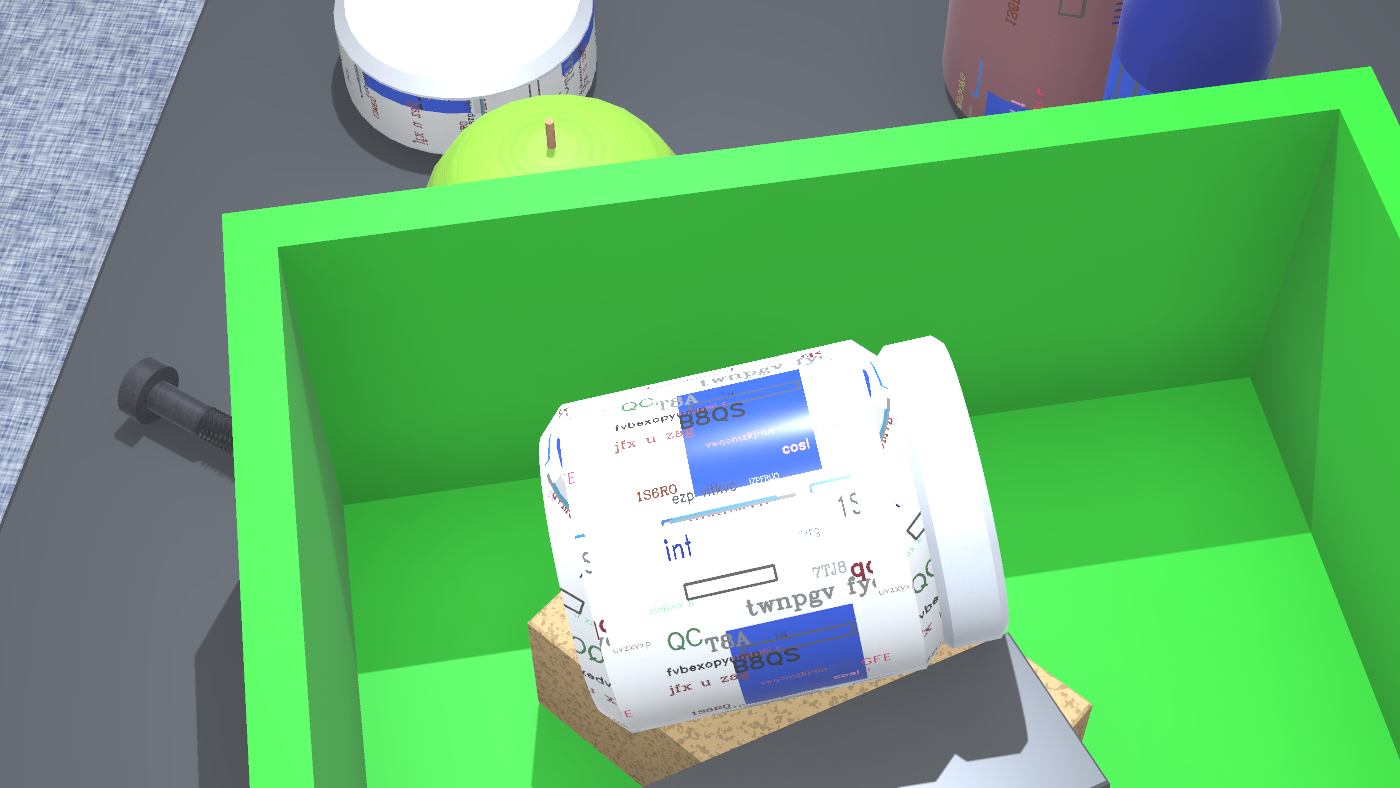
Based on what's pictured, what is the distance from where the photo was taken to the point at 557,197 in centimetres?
54.7

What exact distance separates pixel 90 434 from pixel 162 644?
0.258 ft

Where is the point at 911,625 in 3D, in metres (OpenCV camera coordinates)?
(0.046, 0.050, 0.470)

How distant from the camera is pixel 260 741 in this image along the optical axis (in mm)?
458

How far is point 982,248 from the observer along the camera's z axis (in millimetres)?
585

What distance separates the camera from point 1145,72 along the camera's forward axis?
0.615 m

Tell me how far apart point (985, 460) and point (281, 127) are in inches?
10.32

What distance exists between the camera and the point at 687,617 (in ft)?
1.524

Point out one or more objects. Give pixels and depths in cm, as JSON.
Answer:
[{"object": "bolt", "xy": [164, 399], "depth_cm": 64.2}]

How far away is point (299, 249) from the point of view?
54.0 centimetres

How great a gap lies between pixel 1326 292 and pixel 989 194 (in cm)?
9.9

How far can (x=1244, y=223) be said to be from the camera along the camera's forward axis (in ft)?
1.953

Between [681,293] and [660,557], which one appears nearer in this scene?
[660,557]

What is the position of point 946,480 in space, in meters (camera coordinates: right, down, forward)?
(0.053, 0.018, 0.464)

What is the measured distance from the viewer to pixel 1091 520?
0.628 metres

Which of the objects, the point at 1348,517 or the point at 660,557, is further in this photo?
the point at 1348,517

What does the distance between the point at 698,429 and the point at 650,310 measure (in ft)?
0.375

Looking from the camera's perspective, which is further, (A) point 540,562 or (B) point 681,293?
(A) point 540,562
